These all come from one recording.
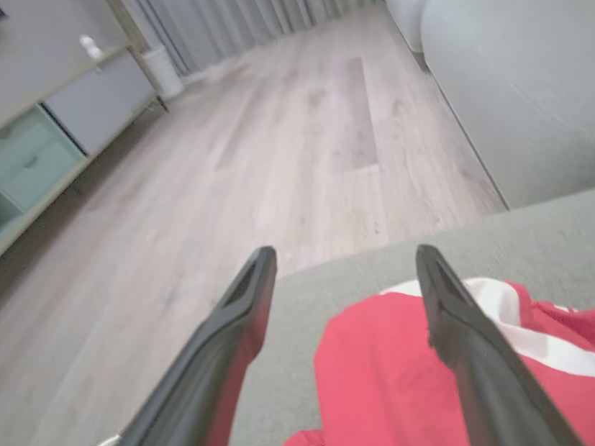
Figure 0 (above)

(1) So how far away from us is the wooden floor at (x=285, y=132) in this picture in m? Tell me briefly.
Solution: I'd estimate 1.64 m.
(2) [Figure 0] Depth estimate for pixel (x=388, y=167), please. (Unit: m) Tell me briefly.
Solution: It's about 1.12 m away.
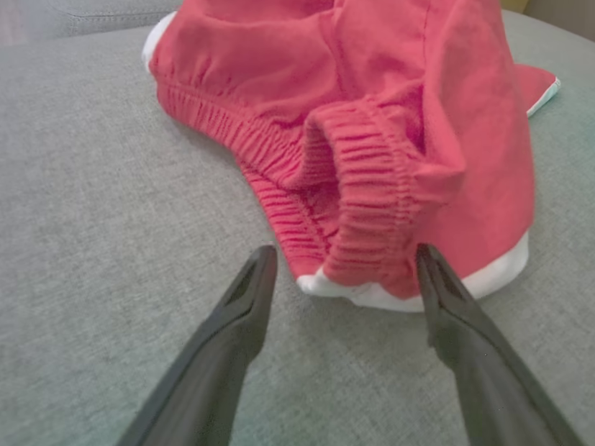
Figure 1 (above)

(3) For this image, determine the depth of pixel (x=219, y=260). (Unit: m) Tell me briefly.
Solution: Its depth is about 0.13 m.
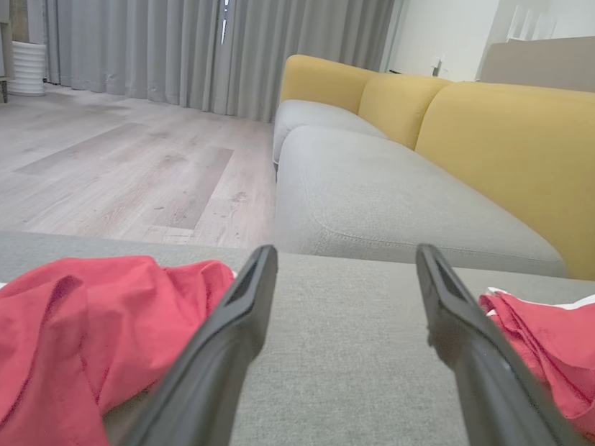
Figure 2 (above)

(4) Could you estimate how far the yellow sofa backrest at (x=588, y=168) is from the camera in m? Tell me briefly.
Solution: I'd say 0.68 m.
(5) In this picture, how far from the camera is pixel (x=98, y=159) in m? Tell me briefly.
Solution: Depth: 1.73 m.
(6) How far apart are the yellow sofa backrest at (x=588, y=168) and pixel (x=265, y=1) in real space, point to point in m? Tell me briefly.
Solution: I'd say 3.24 m.
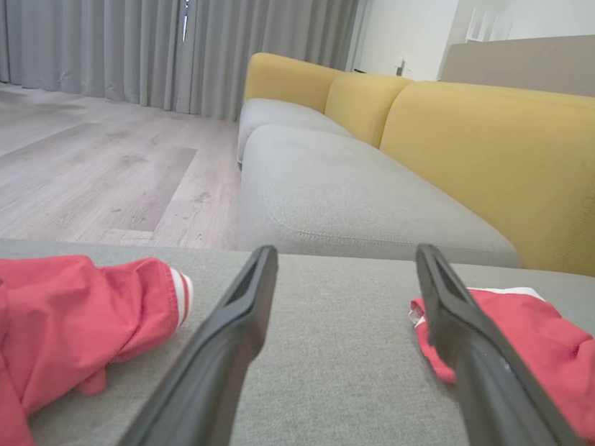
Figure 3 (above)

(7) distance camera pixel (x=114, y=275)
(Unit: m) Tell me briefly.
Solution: I'd estimate 0.25 m.
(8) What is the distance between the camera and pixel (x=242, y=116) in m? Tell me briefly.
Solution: It's roughly 2.13 m from the lens.
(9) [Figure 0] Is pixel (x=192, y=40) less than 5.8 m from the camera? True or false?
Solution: true
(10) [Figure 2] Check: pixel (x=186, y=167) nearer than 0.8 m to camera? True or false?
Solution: false
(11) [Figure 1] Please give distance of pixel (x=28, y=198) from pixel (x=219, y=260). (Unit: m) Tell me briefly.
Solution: Looks like 0.08 m.
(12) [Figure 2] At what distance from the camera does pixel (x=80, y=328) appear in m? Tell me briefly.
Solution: Its depth is about 0.17 m.
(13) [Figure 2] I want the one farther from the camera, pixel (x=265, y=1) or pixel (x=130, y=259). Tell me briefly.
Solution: Pixel (x=265, y=1), it's more distant.
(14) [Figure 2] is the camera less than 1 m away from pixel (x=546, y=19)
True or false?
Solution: false
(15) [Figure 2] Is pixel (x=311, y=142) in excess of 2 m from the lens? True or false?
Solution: false
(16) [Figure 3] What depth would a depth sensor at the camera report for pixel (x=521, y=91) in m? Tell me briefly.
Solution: Around 0.91 m.
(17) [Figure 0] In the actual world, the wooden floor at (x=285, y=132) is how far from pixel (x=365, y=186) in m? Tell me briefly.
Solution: The distance is about 0.67 m.
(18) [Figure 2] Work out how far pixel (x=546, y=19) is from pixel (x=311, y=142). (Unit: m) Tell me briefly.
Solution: Roughly 1.41 m in a straight line.
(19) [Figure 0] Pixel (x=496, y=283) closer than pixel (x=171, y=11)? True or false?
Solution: true
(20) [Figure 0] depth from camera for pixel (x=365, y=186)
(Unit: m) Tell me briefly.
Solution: Approximately 1.10 m.
